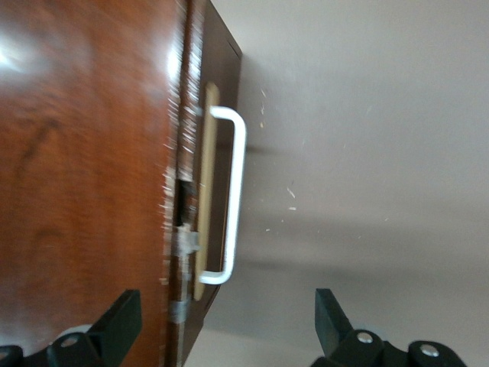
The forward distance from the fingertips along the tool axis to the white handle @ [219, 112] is 4 inches.
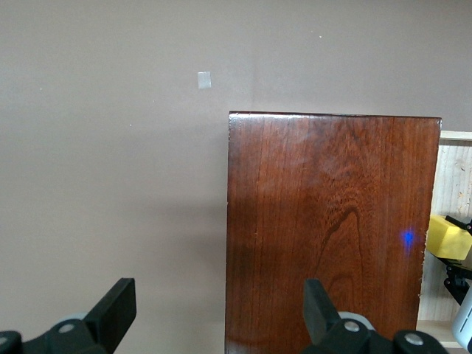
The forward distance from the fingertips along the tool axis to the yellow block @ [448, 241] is 9 inches.
